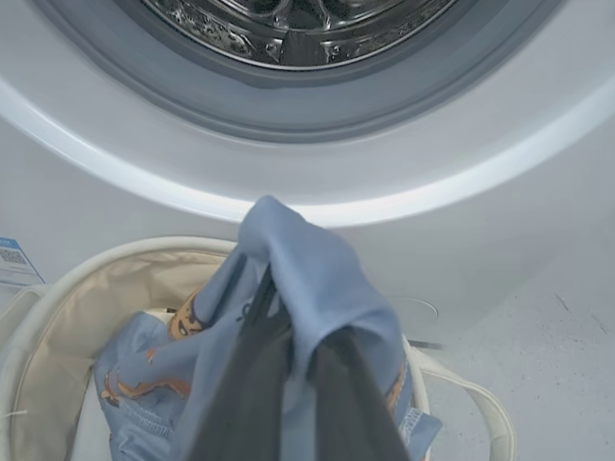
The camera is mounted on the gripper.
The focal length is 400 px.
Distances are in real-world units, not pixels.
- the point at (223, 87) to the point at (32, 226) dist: 23.2 centimeters
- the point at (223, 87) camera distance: 29.6 centimeters
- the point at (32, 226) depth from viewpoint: 37.1 centimeters
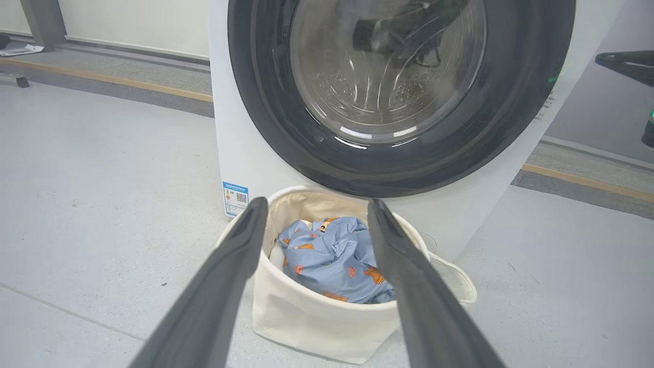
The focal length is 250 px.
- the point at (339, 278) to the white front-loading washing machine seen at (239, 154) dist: 33.7 centimeters
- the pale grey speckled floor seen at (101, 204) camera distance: 65.4 centimeters
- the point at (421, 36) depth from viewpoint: 38.5 centimeters
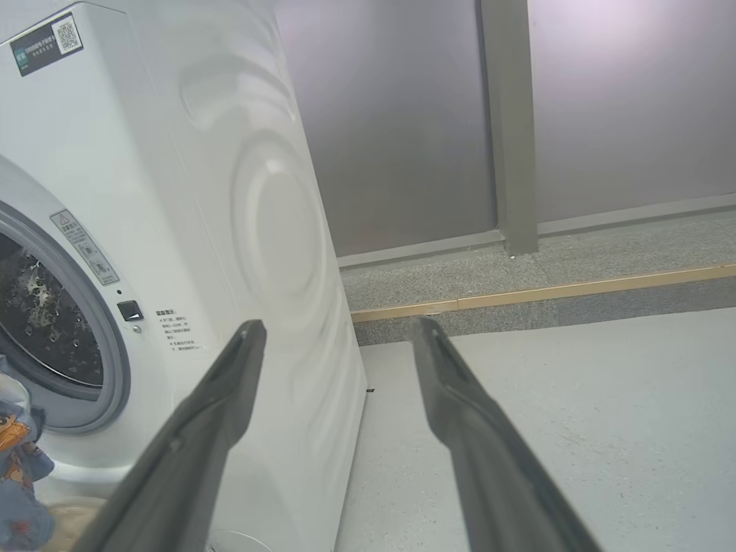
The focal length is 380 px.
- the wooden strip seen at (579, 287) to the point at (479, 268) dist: 27.3 centimeters
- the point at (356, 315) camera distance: 106.8 centimeters
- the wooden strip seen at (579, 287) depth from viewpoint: 96.0 centimeters
